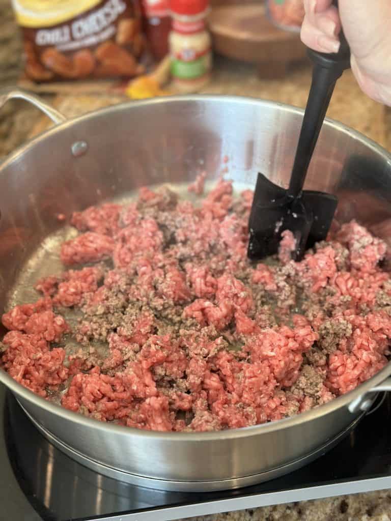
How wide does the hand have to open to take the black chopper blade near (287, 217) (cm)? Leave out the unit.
7.2
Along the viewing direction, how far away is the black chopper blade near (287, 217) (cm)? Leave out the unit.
59.9
